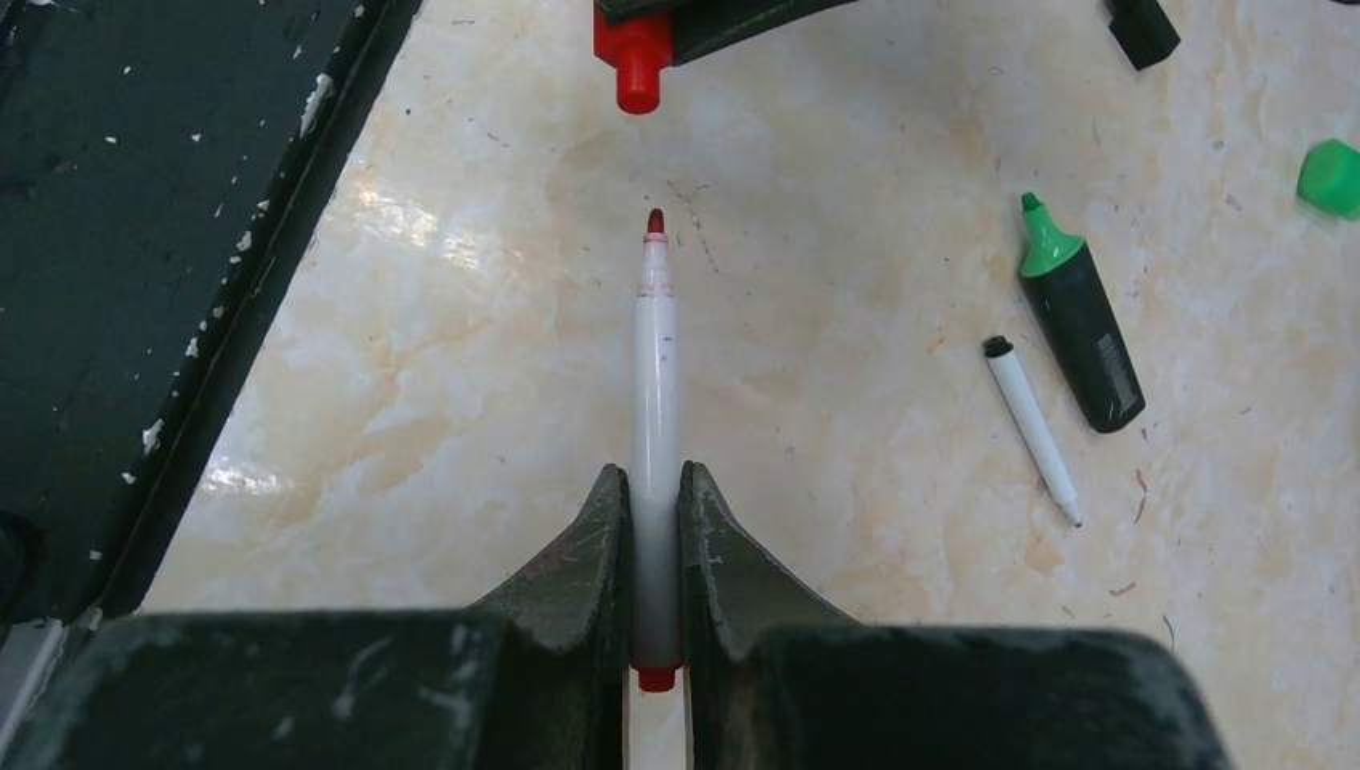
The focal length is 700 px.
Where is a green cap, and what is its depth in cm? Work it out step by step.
Position in the image: (1328, 177)
Edge pixels: (1328, 140), (1328, 212)
Size in the image = 212 - 140 = 72 px
Real size ≈ 3.1 cm
Distance from the camera = focal length × real size / size in the image = 700 × 3.1 / 72 = 30.1 cm
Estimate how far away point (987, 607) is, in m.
0.263
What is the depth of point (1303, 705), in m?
0.328
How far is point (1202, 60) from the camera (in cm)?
28.4
